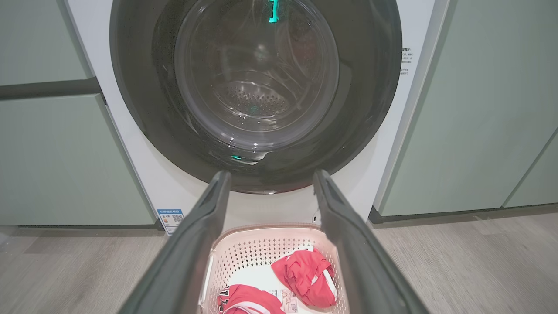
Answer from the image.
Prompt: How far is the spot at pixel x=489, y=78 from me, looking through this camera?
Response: 41.9 centimetres

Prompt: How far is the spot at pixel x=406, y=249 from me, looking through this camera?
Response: 63.9 centimetres

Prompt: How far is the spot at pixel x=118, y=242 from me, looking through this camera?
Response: 69.0 centimetres

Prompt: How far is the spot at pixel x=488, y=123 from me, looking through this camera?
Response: 48.0 centimetres

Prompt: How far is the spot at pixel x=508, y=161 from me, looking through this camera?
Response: 54.9 centimetres

